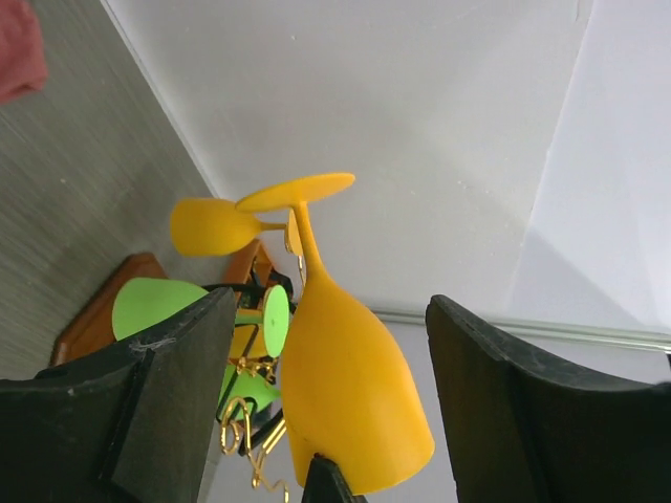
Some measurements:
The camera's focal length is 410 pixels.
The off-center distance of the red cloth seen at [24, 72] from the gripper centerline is 299 mm to the left.
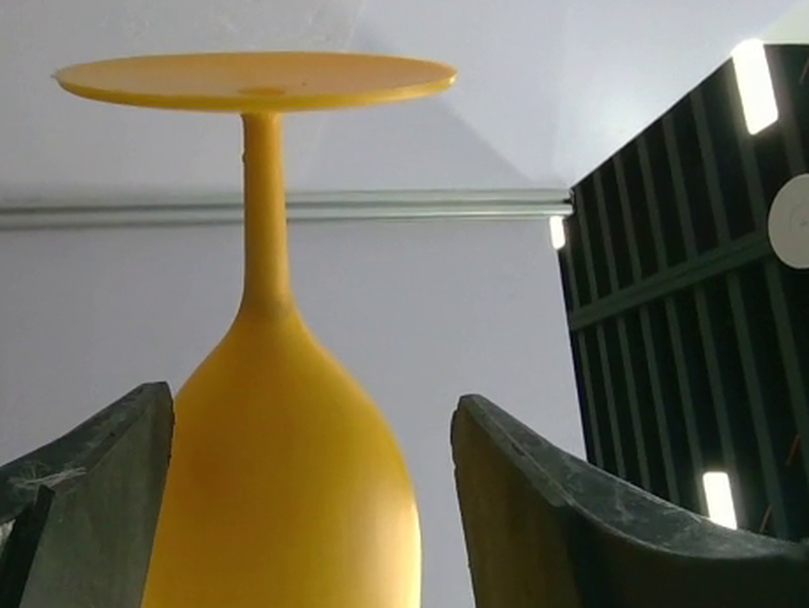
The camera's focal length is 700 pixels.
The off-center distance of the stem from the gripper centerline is 9 mm to the left.
